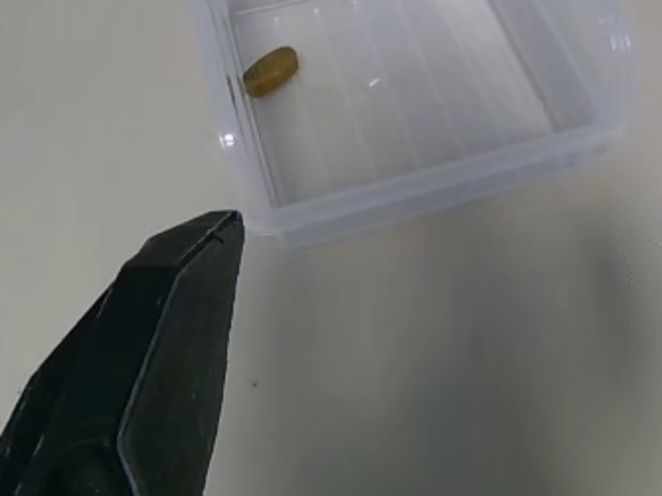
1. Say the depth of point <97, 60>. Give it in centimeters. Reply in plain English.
Point <97, 60> lies at roughly 24.4 centimeters from the camera.
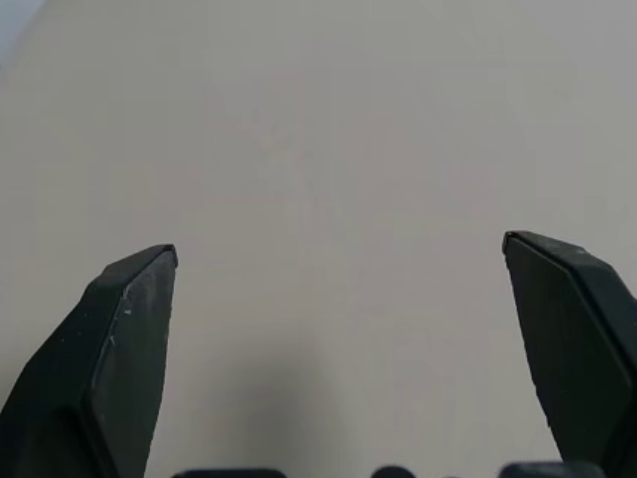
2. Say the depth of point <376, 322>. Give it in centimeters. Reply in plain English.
Point <376, 322> lies at roughly 21.2 centimeters from the camera.
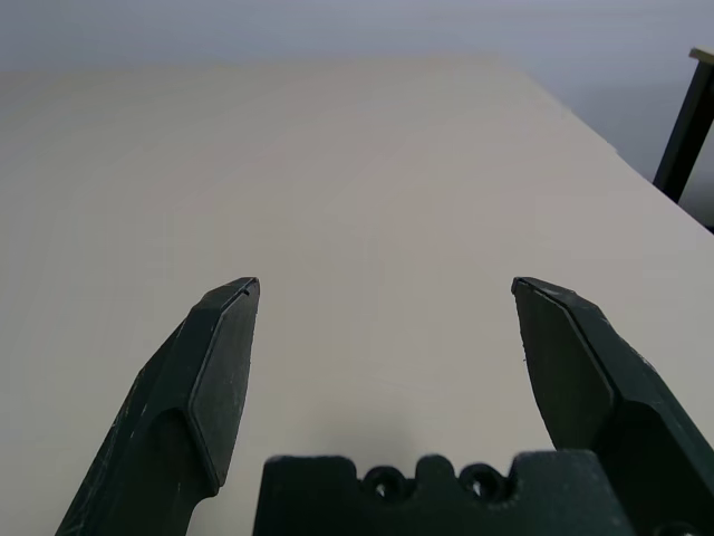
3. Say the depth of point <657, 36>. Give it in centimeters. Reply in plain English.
Point <657, 36> lies at roughly 88.5 centimeters from the camera.
